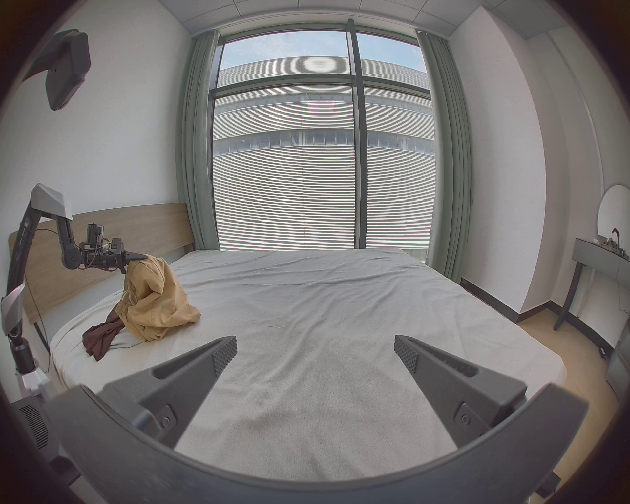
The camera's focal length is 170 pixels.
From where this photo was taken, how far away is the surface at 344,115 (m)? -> 1.328 m, roughly.
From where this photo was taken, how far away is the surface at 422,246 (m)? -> 1.502 m, roughly.
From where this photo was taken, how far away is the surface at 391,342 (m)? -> 0.430 m, roughly.
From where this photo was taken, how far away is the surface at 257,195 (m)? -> 1.504 m, roughly.
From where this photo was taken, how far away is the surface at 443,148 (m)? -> 1.140 m, roughly.
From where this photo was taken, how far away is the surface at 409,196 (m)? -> 1.396 m, roughly.
